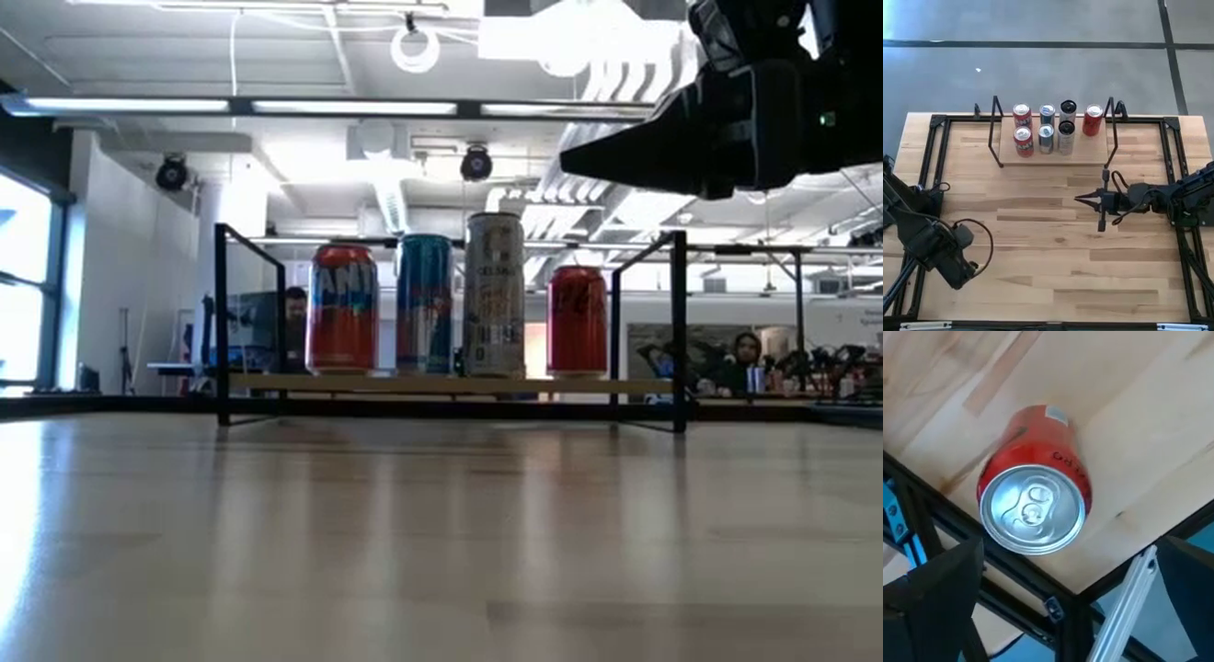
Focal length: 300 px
(1) Say the depth of the spot at (919,556).
Solution: 22.9 cm from the camera.
(2) Where along the depth axis is the red can located at (1035,507), counting from the camera?
Solution: 14.9 cm.
(3) What distance separates the spot at (1075,554) from the camera?
Solution: 32.0 cm from the camera.
(4) What distance is the spot at (1071,461) from the camera at?
Solution: Approximately 15.1 cm.
(5) Out of the spot at (1104,535) and the spot at (955,431), which is closer in?
Solution: The spot at (955,431) is nearer.
(6) Tell me how far into the scene the spot at (931,452) sits, measured from the camera.
Solution: About 26.6 cm from the camera.
